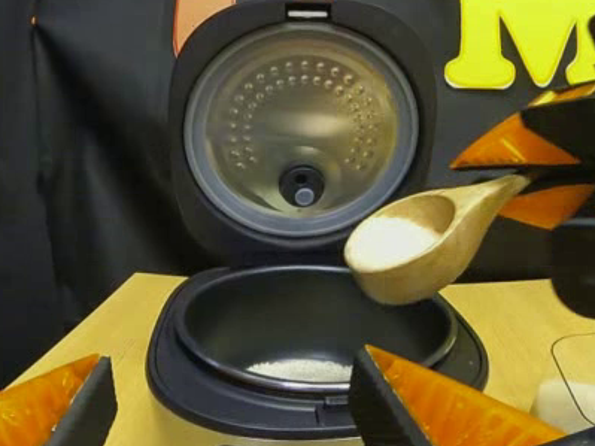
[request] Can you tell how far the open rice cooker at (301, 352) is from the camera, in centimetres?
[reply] 39.5 centimetres.
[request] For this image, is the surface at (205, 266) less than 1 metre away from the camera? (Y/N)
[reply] Y.
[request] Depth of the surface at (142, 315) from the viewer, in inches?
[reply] 23.7 inches.
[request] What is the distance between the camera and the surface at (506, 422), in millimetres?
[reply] 100 millimetres.
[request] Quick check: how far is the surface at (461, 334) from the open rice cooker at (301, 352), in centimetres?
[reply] 15.0 centimetres.
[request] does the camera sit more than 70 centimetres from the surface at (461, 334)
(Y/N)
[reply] N.
